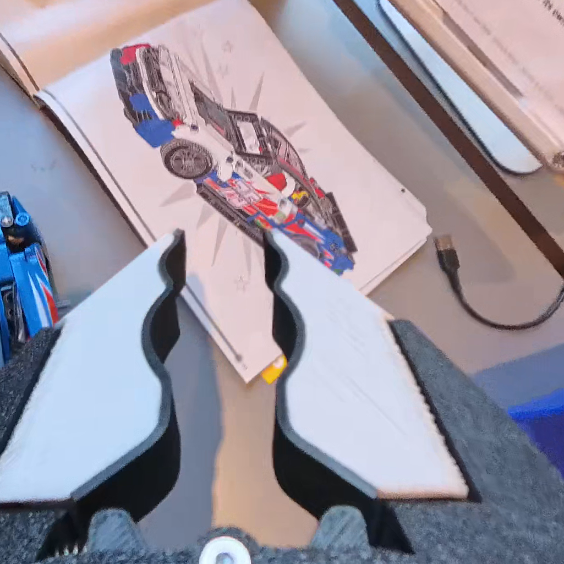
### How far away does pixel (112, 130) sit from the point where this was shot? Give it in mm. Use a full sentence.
Pixel (112, 130) lies at roughly 290 mm from the camera.

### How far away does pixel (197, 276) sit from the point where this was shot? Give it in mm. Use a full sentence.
Pixel (197, 276) lies at roughly 302 mm from the camera.

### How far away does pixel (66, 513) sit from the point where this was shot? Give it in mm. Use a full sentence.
Pixel (66, 513) lies at roughly 58 mm from the camera.

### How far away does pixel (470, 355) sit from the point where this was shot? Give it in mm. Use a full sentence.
Pixel (470, 355) lies at roughly 357 mm from the camera.

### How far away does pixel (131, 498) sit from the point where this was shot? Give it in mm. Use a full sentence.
Pixel (131, 498) lies at roughly 66 mm from the camera.

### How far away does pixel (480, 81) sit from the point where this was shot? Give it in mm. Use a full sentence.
Pixel (480, 81) lies at roughly 334 mm from the camera.

